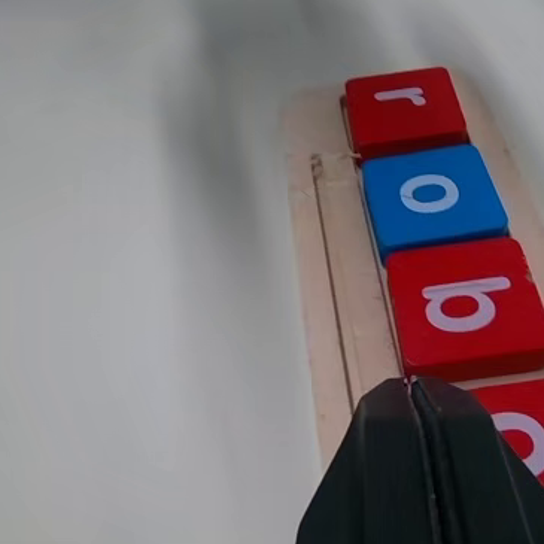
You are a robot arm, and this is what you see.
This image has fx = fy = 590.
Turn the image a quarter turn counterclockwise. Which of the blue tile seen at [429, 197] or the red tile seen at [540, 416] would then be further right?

the red tile

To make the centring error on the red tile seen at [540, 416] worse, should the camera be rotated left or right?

left

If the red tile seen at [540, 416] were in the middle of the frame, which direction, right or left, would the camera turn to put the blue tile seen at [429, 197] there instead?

left

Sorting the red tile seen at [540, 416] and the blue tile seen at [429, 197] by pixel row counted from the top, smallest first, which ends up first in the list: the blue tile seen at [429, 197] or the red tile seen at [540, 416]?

the blue tile

